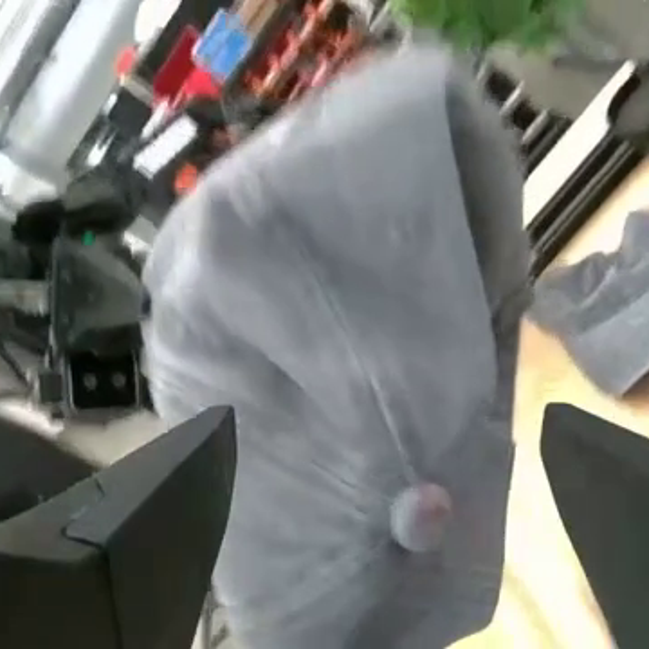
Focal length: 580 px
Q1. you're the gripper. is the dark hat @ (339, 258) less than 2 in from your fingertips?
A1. Nope

